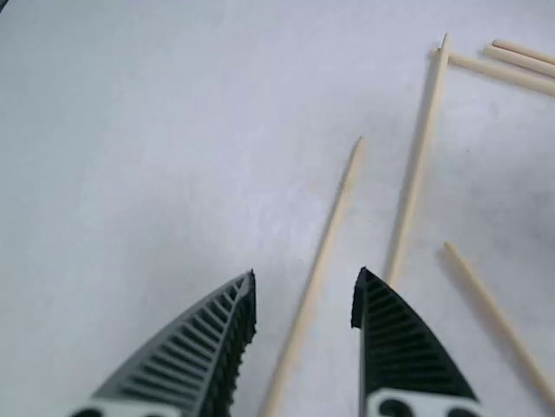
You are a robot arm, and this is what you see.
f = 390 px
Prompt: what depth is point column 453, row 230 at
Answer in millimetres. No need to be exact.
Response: 190

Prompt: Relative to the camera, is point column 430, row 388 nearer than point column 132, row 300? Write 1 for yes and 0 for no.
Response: 1

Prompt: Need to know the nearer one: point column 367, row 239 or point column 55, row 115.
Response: point column 367, row 239

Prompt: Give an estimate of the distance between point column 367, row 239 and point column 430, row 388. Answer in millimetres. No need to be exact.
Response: 119

